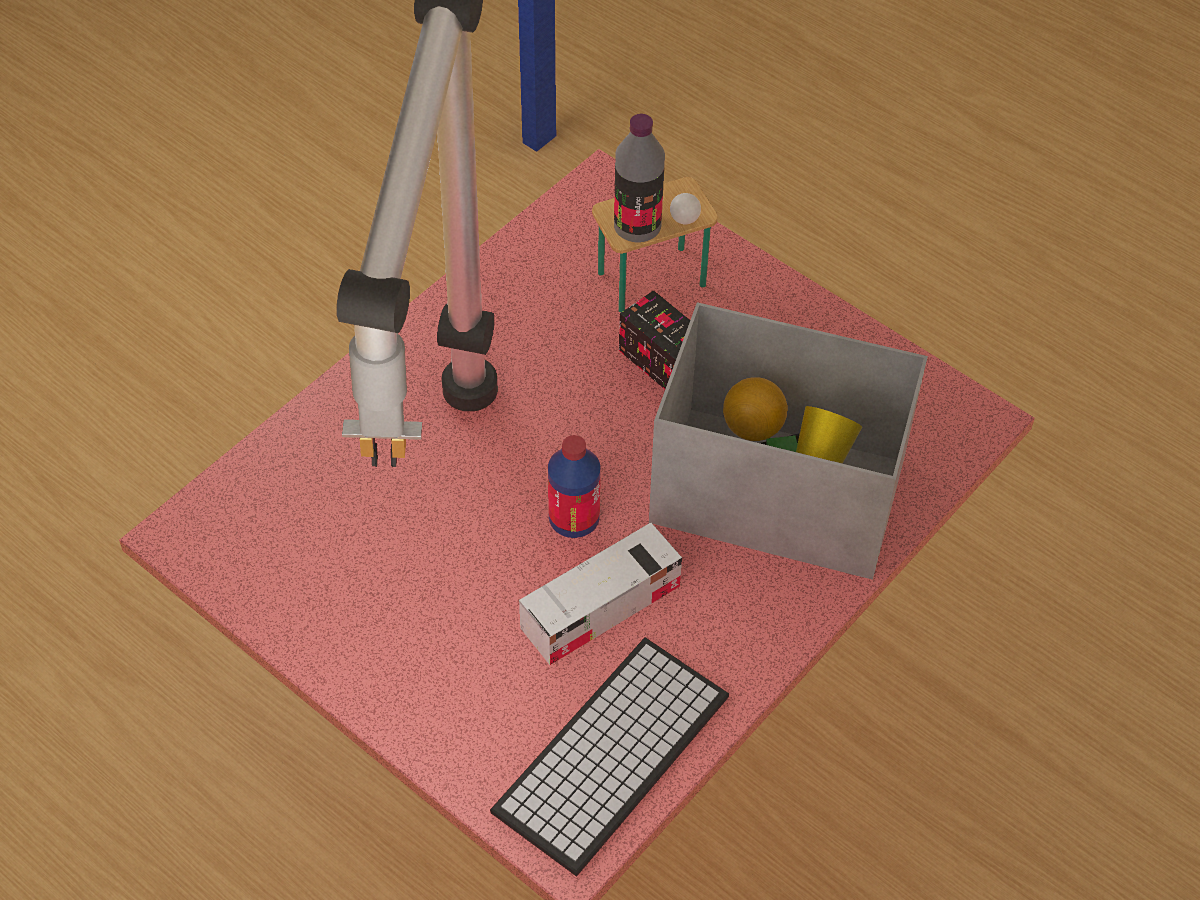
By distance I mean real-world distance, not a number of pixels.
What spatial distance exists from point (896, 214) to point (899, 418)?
4.762 ft

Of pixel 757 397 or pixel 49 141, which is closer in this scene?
pixel 757 397

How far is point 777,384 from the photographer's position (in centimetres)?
253.1

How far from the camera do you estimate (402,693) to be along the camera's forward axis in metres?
2.362

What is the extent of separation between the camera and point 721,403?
259.7 cm

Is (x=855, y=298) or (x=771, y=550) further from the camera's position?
(x=855, y=298)

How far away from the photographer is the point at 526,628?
2.397 meters

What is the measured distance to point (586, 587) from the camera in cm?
237.6

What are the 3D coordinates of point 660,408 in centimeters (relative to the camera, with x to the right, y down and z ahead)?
(7.4, -5.1, 235.3)

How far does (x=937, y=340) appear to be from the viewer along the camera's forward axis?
3683mm

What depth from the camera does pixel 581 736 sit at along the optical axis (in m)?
2.313

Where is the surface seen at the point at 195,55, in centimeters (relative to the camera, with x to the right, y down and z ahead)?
(-87.3, -85.2, 414.1)

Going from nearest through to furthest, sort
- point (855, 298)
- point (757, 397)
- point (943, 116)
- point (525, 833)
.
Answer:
point (525, 833) < point (757, 397) < point (855, 298) < point (943, 116)

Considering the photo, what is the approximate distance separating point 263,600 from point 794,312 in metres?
0.859

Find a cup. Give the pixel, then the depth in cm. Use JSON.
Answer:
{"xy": [826, 435], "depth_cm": 240.2}

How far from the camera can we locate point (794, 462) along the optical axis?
2324 millimetres

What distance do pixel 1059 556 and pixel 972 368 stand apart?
17.30 inches

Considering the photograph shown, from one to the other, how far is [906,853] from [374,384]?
139.8 centimetres

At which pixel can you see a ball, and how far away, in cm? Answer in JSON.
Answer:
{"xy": [685, 208], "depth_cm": 261.7}
